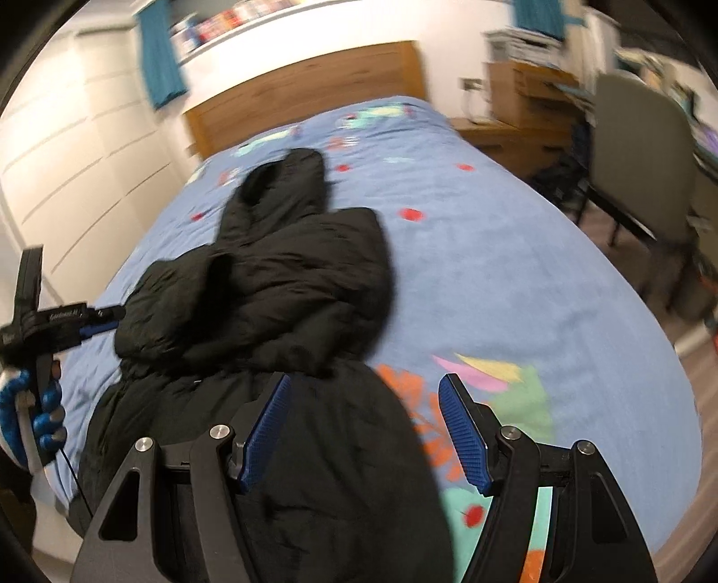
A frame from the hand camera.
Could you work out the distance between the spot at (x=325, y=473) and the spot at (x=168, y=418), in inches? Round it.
That's roughly 8 inches.
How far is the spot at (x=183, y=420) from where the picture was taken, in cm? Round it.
The spot at (x=183, y=420) sits about 24 centimeters away.
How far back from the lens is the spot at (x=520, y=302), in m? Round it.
It's 0.31 meters away.
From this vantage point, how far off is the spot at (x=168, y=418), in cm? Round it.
Roughly 24 centimeters from the viewpoint.
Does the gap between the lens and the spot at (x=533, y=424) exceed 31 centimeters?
Nope
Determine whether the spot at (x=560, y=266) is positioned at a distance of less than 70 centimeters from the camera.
Yep
